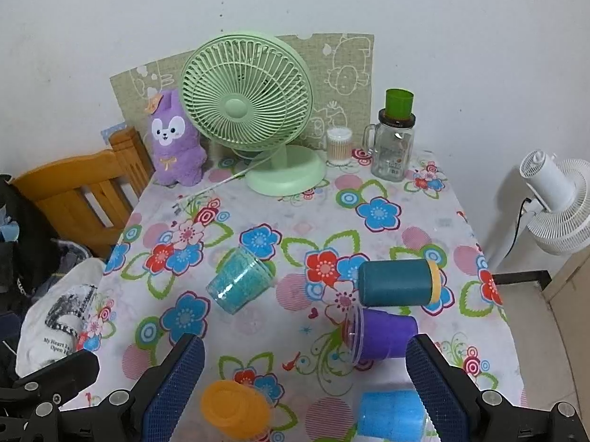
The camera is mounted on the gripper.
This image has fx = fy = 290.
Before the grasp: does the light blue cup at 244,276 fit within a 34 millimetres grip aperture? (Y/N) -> N
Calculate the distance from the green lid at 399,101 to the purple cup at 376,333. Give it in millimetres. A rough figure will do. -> ~399 millimetres
